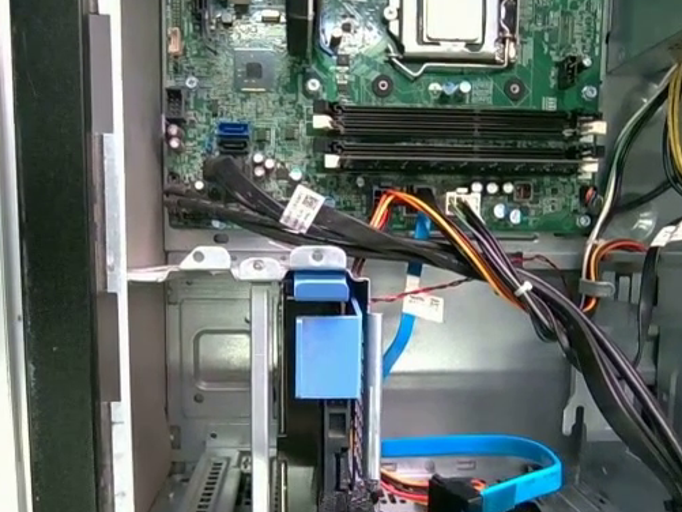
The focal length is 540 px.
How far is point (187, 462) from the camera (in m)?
0.323
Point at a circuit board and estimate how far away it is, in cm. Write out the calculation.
Pixel: (234, 72)
Edge pixels: (183, 102), (596, 102)
Size in pixels = 596 − 183 = 413 px
True size ≈ 23.1 cm
Distance = focal length × true size / size in pixels = 540 × 23.1 / 413 = 30.2 cm
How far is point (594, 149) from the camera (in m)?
0.287
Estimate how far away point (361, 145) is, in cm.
29.1
